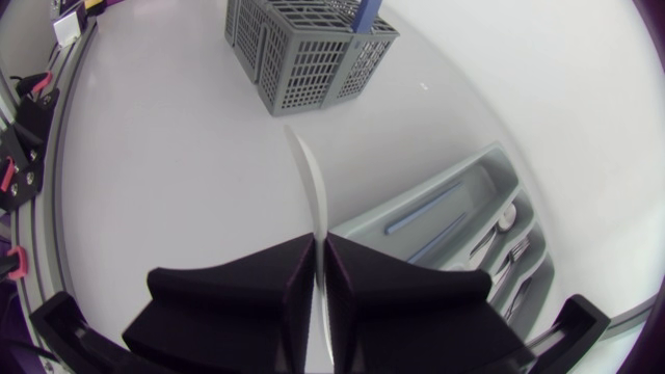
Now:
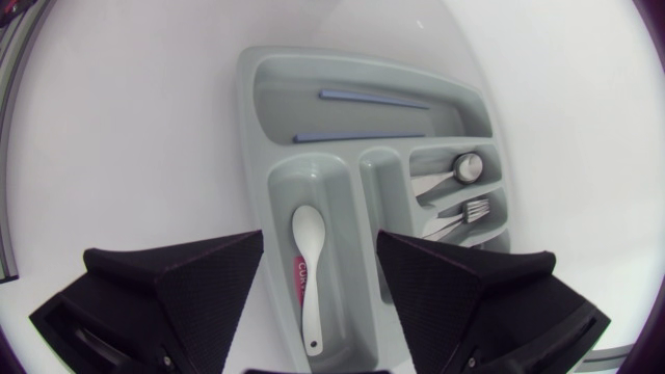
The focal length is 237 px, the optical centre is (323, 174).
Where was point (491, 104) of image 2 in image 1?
[502, 127]
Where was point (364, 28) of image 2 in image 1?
[388, 130]
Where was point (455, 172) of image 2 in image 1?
[497, 230]
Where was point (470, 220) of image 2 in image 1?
[515, 259]
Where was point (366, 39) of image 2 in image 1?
[395, 143]
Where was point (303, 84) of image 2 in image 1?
[370, 230]
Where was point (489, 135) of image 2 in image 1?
[516, 182]
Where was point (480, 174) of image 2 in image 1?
[515, 216]
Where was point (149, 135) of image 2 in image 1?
hidden
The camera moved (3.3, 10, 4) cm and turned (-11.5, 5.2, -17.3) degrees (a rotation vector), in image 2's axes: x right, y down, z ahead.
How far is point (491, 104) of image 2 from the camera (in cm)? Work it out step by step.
Same point in image 1: (502, 127)
Lens distortion: too large to triangulate
Estimated depth ≈ 48.8 cm
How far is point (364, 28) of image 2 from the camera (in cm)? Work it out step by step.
Same point in image 1: (388, 130)
Lens distortion: too large to triangulate
Estimated depth ≈ 27.5 cm
